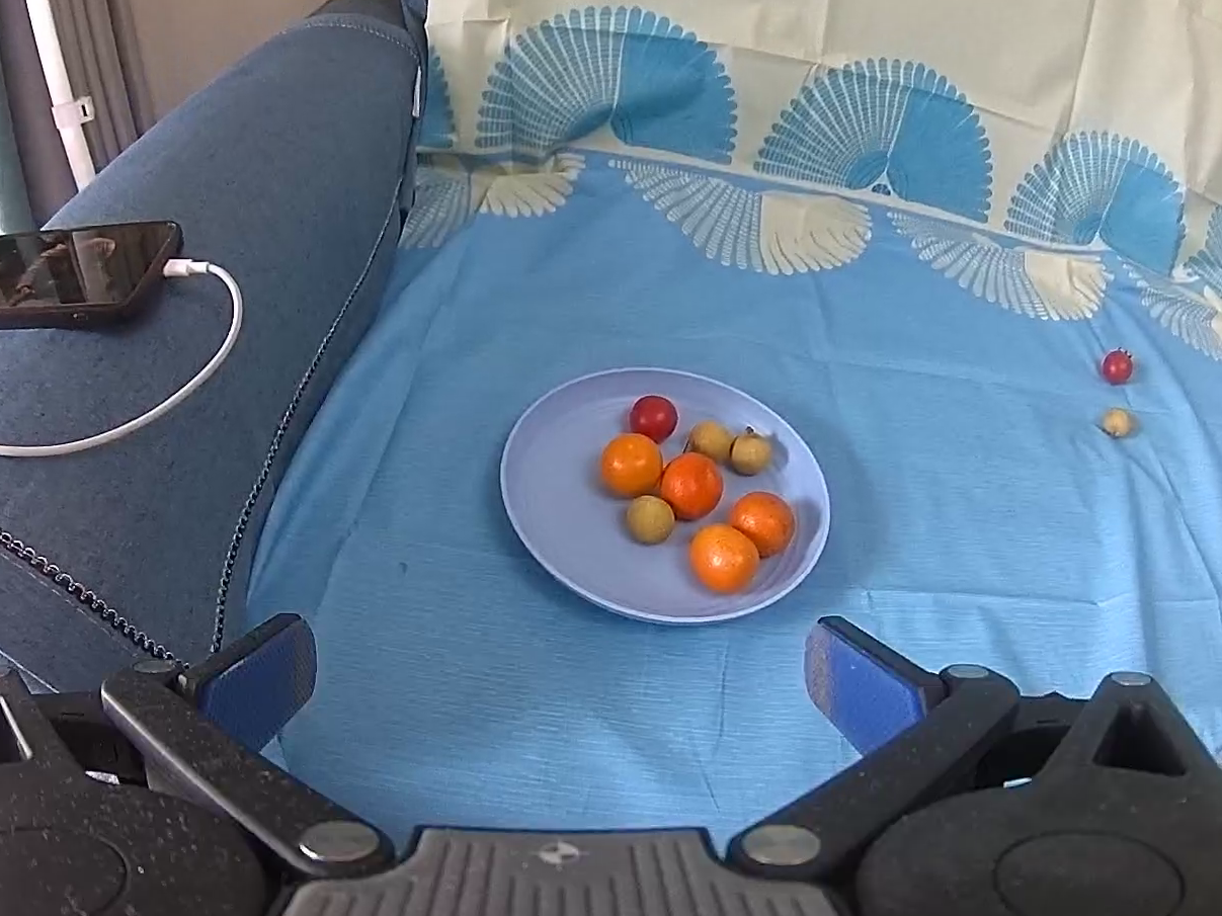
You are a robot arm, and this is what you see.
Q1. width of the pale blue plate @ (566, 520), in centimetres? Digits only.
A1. 19.3

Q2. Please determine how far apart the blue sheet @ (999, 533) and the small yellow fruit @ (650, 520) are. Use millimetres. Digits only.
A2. 243

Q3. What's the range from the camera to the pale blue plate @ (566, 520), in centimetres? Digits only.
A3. 42.6

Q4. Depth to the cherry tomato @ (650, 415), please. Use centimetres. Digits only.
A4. 47.1

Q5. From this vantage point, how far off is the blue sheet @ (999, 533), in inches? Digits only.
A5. 17.3

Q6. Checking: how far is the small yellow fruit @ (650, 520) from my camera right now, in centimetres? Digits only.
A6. 41.4

